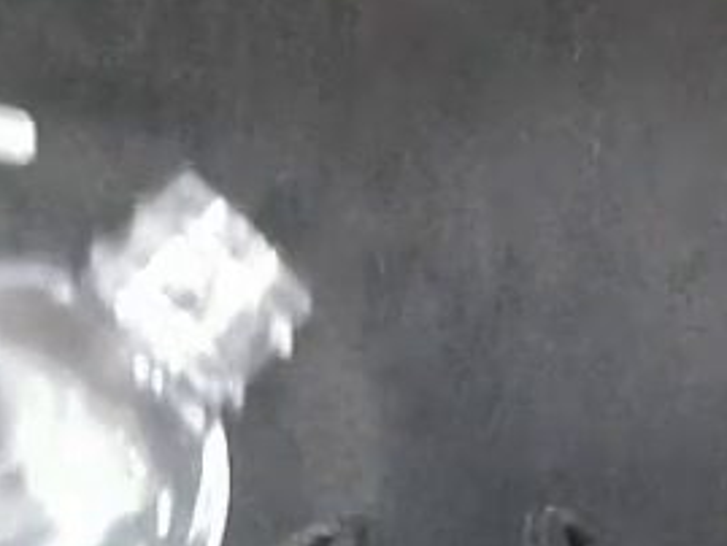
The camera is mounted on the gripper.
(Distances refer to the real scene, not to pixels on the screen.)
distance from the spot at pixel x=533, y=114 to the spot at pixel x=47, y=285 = 2.6 inches.
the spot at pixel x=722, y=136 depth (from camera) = 6.2 inches.
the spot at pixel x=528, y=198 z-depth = 6.3 inches.
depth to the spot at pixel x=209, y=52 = 6.5 inches.
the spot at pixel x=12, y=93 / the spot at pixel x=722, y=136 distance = 3.6 inches.
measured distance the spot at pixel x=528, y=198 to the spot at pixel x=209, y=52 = 1.8 inches.
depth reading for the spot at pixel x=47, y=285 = 6.3 inches.
